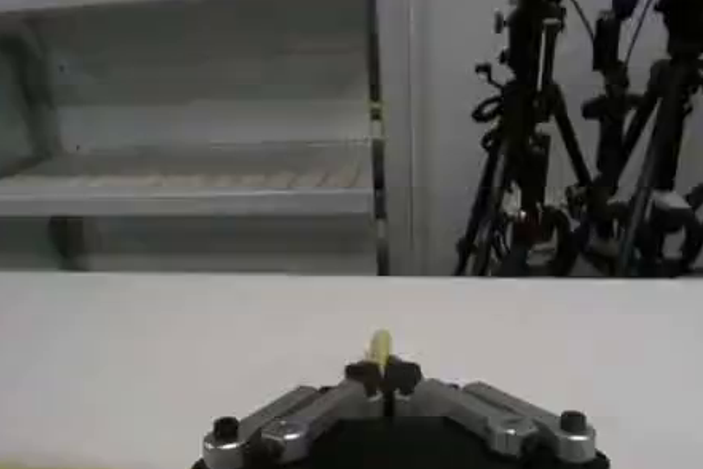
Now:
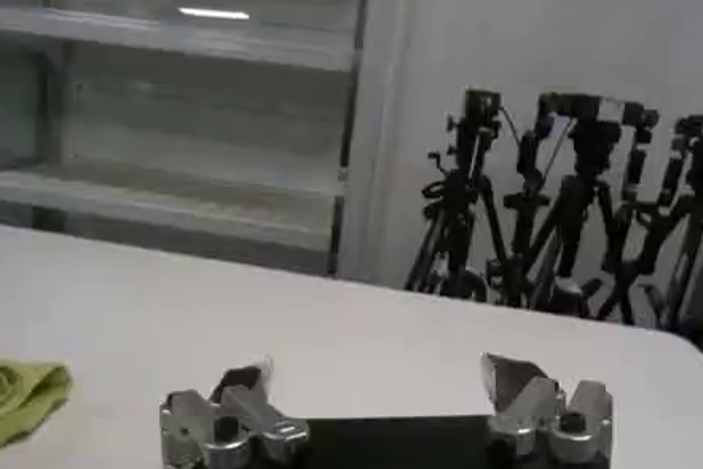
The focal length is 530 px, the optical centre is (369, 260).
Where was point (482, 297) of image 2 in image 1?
[563, 235]
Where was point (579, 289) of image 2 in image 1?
[684, 202]
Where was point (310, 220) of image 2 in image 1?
[345, 175]
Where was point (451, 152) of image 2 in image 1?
[504, 59]
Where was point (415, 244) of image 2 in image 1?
[472, 181]
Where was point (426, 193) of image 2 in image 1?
[477, 116]
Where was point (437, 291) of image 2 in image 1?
[508, 237]
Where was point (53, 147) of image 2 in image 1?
[52, 141]
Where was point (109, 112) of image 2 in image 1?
[101, 90]
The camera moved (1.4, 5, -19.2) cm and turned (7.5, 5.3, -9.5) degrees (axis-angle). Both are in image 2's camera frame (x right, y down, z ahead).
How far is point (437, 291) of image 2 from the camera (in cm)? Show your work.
Match in image 1: (508, 237)
Lens distortion: small
Corrected for the turn = (508, 237) rotated by (-7.5, -5.3, 9.5) degrees = (454, 325)
Parallax in y = 325 − 291 = 34 px
Pixels from centre = 325 − 260 = 65 px
Depth = (focal length × move down − pixels from centre × move ahead) ÷ parallax = (530 × 5 − 65 × (-19.2)) ÷ 34 = (2650 − (-1248)) ÷ 34 = 3898 ÷ 34 = 114.6 cm
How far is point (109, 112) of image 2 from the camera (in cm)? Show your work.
Match in image 1: (101, 90)
Lens distortion: small
Corrected for the turn = (101, 90) rotated by (-7.5, -5.3, 9.5) degrees = (76, 111)
Parallax in x = 76 − 109 = -33 px
Pixels from centre = 76 − 369 = -293 px
Depth = (focal length × move right − pixels from centre × move ahead) ÷ parallax = (530 × 1.4 − (-293) × (-19.2)) ÷ (-33) = (742 − 5625.6) ÷ (-33) = -4883.6 ÷ (-33) = 148.0 cm
